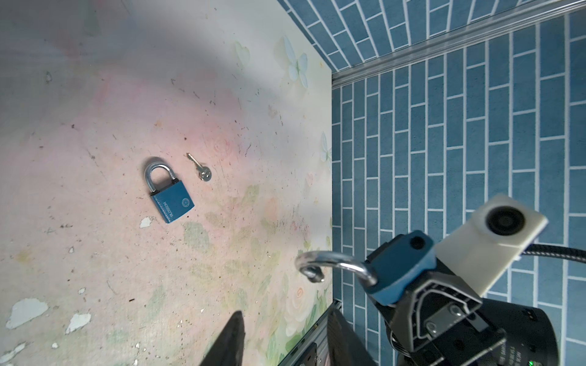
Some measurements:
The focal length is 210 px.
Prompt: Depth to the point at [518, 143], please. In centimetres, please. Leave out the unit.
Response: 47.4

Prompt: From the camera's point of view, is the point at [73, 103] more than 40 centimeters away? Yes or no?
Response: No.

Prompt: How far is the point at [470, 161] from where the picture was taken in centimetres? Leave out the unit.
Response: 52.2

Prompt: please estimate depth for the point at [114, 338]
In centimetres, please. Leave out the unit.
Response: 20.3

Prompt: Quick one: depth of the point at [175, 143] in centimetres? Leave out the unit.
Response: 25.3

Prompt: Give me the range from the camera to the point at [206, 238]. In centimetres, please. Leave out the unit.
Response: 28.8

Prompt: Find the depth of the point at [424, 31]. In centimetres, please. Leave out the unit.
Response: 52.0

